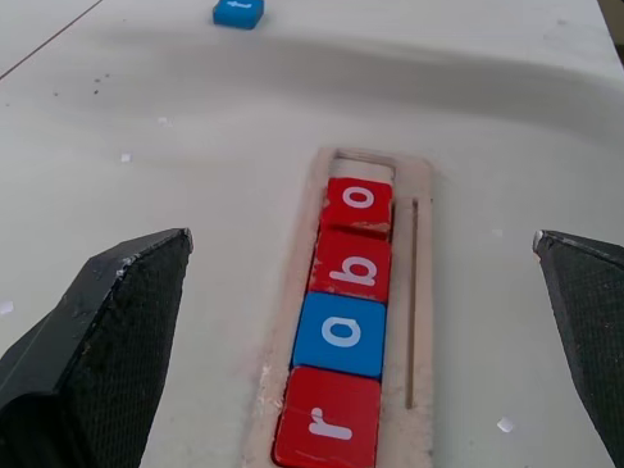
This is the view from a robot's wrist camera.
**Question:** Where in the image can you see a blue block? Answer in JSON.
**Answer:** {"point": [238, 8]}

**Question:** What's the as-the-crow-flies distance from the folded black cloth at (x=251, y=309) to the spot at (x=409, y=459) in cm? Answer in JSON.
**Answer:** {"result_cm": null}

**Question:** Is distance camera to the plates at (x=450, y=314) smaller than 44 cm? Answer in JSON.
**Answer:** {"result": null}

